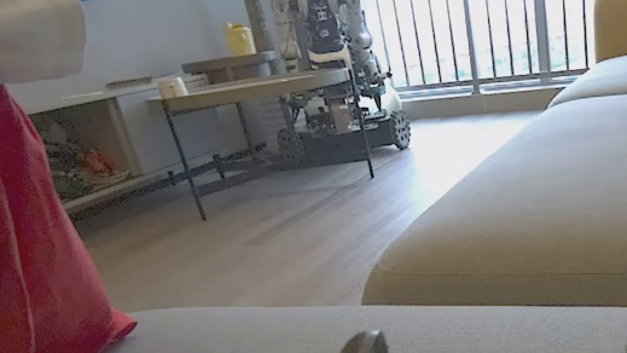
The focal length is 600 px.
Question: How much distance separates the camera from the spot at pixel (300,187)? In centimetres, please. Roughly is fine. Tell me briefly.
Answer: The spot at pixel (300,187) sits 273 cm from the camera.

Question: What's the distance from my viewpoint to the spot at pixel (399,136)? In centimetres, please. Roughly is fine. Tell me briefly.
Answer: The depth of the spot at pixel (399,136) is 316 cm.

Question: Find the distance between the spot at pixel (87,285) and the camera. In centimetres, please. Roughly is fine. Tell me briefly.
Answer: The distance between the lens and the spot at pixel (87,285) is 53 cm.

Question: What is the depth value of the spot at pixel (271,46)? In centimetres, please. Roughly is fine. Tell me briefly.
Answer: The spot at pixel (271,46) is at a depth of 373 cm.

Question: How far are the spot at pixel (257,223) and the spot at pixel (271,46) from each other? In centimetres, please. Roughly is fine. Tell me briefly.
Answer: From the spot at pixel (257,223) to the spot at pixel (271,46) it is 165 cm.

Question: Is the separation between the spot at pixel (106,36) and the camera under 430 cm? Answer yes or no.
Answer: yes

